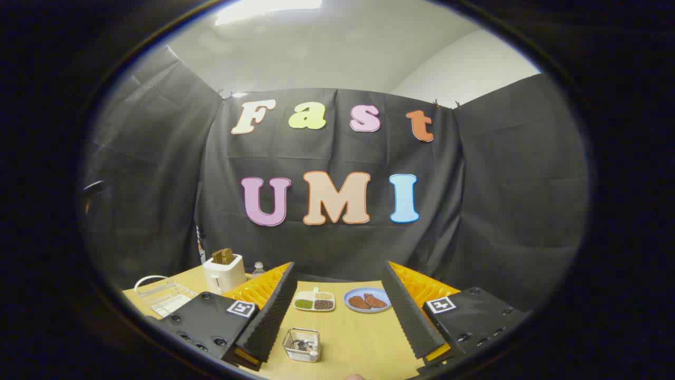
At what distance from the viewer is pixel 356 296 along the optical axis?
0.613 meters

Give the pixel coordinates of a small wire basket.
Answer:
[301, 344]

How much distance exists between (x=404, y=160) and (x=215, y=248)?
4.498 feet

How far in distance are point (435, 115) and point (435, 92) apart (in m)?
0.637

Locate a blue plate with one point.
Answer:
[367, 300]

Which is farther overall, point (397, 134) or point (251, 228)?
point (397, 134)

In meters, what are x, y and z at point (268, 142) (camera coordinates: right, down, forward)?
(-0.454, -0.389, 0.967)

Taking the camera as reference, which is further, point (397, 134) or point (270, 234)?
point (397, 134)

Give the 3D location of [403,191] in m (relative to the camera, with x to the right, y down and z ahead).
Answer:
(0.363, -0.038, 0.959)

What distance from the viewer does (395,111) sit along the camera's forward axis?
1054 mm

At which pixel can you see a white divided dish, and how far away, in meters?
[314,301], 0.567 meters

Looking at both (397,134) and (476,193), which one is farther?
(397,134)

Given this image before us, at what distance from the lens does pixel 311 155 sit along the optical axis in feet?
3.189

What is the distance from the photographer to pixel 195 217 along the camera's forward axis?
2.665 feet

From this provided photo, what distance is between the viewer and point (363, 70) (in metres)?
1.885

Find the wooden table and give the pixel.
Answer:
[364,338]

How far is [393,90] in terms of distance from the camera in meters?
2.309

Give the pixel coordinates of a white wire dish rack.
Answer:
(161, 295)

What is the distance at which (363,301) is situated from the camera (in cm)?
57.8

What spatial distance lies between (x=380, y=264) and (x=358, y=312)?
407mm

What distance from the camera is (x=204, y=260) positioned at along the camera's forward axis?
2.655 feet

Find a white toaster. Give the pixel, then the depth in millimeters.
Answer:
[223, 270], 471 millimeters

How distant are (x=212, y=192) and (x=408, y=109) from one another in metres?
1.509
